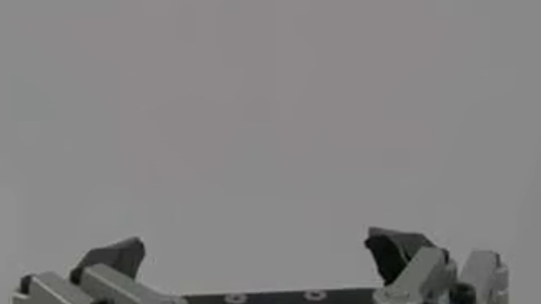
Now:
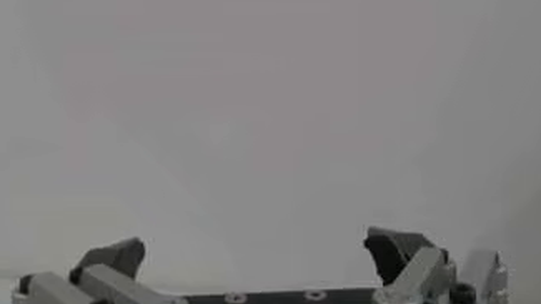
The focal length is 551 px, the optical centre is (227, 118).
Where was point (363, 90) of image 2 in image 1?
[479, 204]
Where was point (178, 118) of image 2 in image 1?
[263, 228]
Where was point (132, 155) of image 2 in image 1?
[212, 264]
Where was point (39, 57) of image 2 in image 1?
[115, 157]
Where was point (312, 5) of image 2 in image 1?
[417, 106]
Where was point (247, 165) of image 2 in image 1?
[339, 282]
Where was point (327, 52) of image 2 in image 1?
[435, 159]
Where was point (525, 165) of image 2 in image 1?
out of view
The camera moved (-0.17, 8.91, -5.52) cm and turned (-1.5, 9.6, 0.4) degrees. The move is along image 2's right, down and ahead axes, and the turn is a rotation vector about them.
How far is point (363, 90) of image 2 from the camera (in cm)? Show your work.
Same point in image 1: (479, 204)
Lens distortion: small
Without the rotation = (479, 204) rotated by (1.5, -9.6, -0.4) degrees = (374, 183)
Disparity in y = 183 - 90 = 93 px
Pixels from centre = 183 - 118 = 65 px
Depth = (focal length * move down - pixels from centre * move ahead) / disparity = (551 * 8.91 - 65 * (-5.52)) / 93 = (4909.41 - (-358.8)) / 93 = 5268.21 / 93 = 56.6 cm
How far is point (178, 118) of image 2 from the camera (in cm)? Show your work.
Same point in image 1: (263, 228)
Lens distortion: small
Without the rotation = (263, 228) rotated by (1.5, -9.6, -0.4) degrees = (171, 213)
Disparity in y = 213 - 118 = 95 px
Pixels from centre = 213 - 118 = 95 px
Depth = (focal length * move down - pixels from centre * move ahead) / disparity = (551 * 8.91 - 95 * (-5.52)) / 95 = (4909.41 - (-524.4)) / 95 = 5433.81 / 95 = 57.2 cm
